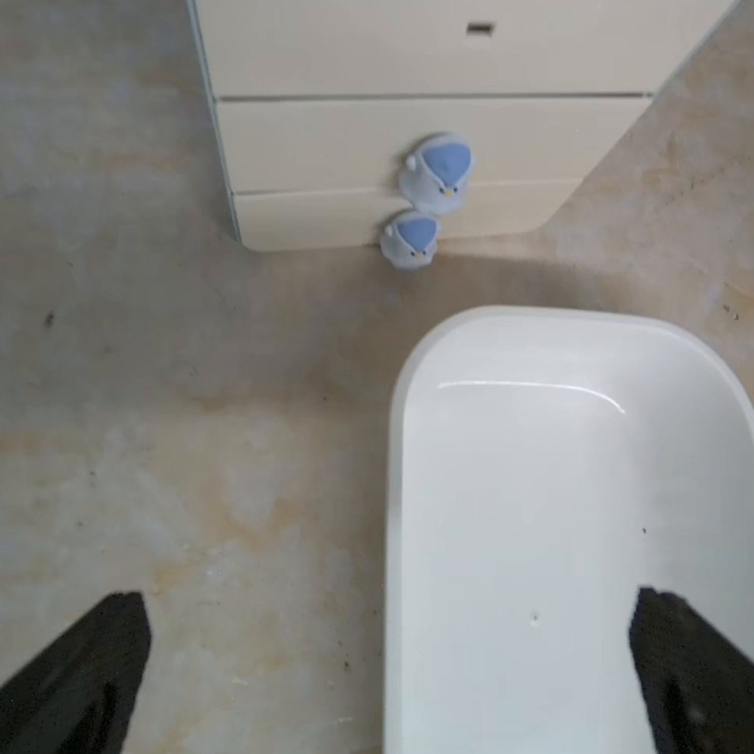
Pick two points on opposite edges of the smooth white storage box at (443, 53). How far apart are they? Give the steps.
True size ≈ 16.7 cm
Opposite edges: (201, 53), (690, 53)
Apparent size = 690 − 201 = 489 px
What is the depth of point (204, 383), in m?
0.249
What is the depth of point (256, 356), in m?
0.257
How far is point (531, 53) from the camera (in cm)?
17.5
